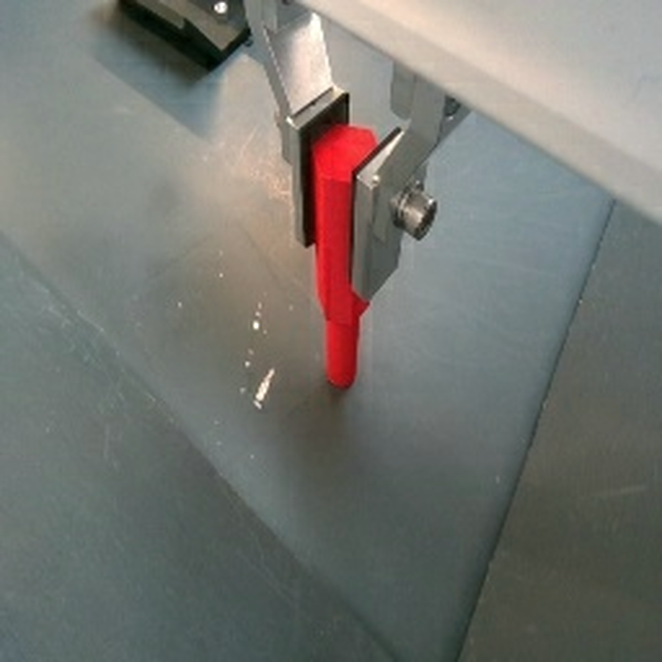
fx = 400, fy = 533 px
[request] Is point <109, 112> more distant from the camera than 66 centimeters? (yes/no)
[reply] no
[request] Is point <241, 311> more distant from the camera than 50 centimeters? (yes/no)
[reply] no
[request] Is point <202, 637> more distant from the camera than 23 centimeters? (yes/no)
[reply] no
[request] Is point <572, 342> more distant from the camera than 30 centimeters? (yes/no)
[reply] no
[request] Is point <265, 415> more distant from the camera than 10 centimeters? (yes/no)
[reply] yes
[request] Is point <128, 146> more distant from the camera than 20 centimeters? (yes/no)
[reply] yes
